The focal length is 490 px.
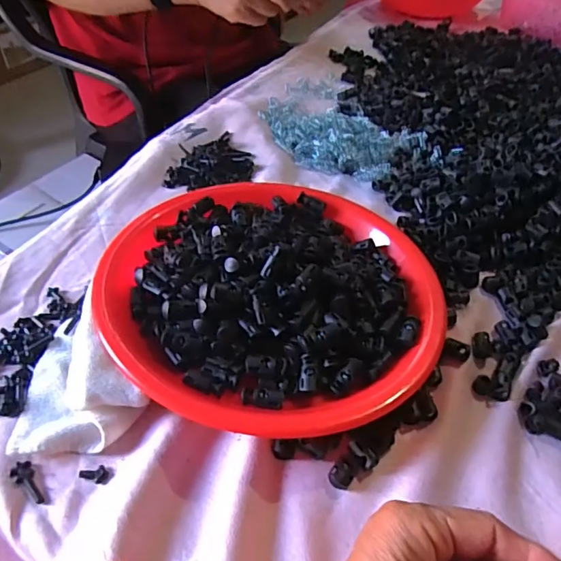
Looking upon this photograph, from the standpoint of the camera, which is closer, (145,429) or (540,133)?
(145,429)

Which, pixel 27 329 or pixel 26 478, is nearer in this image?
pixel 26 478

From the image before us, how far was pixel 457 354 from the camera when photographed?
0.372m

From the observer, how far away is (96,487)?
0.975ft

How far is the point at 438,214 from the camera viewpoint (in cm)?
46.1

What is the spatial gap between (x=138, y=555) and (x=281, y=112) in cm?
48.0

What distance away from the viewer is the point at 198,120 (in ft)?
1.826

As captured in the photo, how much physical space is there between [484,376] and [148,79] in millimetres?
600

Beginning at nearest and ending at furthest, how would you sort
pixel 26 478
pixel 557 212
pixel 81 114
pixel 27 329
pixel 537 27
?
pixel 26 478, pixel 27 329, pixel 557 212, pixel 537 27, pixel 81 114

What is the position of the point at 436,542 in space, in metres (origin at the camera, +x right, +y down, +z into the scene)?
(0.074, 0.124, 0.232)

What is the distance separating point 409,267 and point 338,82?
13.69 inches

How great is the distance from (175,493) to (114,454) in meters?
0.049

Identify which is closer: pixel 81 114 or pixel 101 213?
pixel 101 213

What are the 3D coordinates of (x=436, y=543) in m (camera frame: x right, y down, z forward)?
(0.074, 0.125, 0.232)

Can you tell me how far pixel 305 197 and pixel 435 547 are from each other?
1.015 ft

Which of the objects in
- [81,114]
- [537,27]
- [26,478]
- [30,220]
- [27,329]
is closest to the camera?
[26,478]

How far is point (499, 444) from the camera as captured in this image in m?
0.334

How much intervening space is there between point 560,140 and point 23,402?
1.889ft

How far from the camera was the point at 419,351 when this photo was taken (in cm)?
34.6

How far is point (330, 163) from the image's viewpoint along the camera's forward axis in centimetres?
53.0

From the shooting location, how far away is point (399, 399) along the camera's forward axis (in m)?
0.330

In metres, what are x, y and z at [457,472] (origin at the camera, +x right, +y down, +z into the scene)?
(0.115, 0.125, 0.319)

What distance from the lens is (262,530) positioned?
286 millimetres
